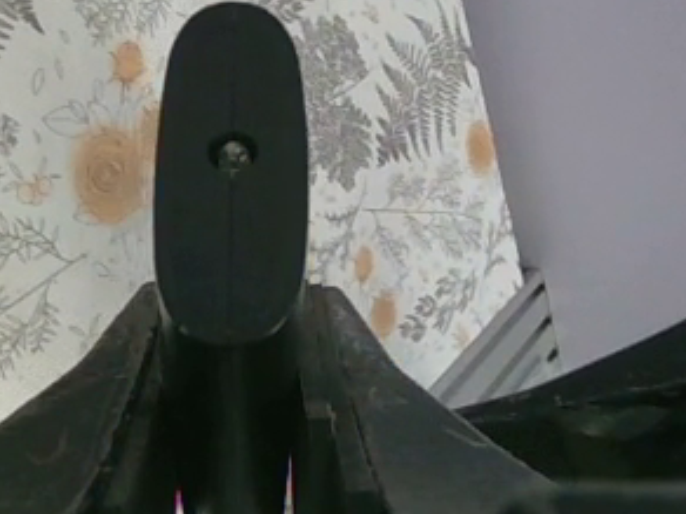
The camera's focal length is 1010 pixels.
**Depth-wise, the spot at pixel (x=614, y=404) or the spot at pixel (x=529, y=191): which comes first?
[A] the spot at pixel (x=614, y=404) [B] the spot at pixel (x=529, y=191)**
A

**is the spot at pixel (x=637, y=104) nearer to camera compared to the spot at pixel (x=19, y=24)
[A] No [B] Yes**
A

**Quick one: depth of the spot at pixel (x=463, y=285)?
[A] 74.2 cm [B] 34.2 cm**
A

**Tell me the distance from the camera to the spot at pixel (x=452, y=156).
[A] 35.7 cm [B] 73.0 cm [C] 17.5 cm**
B

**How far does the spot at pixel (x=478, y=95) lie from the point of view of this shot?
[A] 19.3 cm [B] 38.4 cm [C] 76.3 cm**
C

